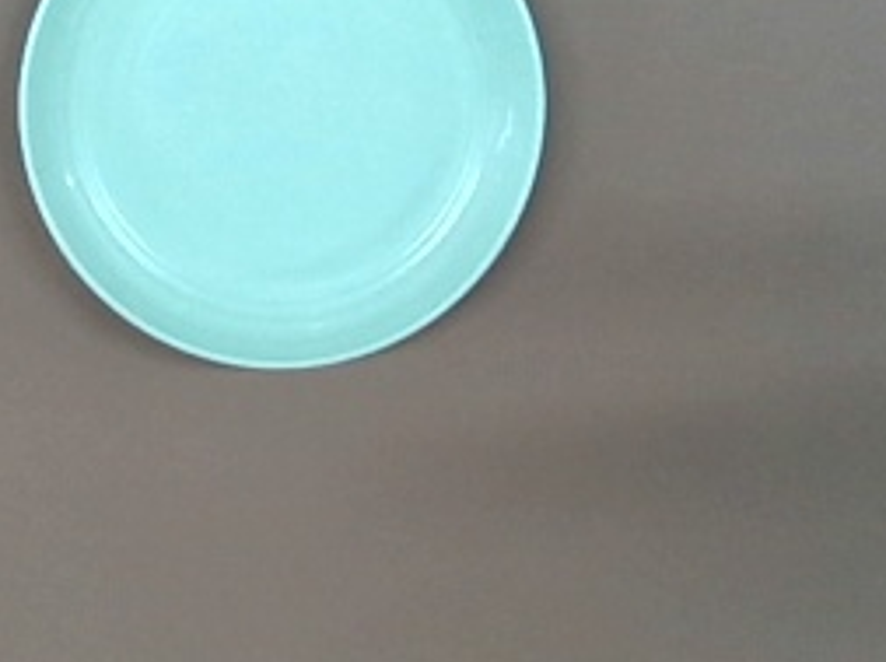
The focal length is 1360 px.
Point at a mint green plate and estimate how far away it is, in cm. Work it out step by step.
Position in the image: (281, 68)
Edges: (22, 105), (544, 105)
Size in the image = 544 - 22 = 522 px
Physical size ≈ 19.7 cm
Distance from the camera = focal length × physical size / size in the image = 1360 × 19.7 / 522 = 51.3 cm
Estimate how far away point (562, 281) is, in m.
0.549
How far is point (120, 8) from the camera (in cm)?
52.0
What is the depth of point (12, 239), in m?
0.547
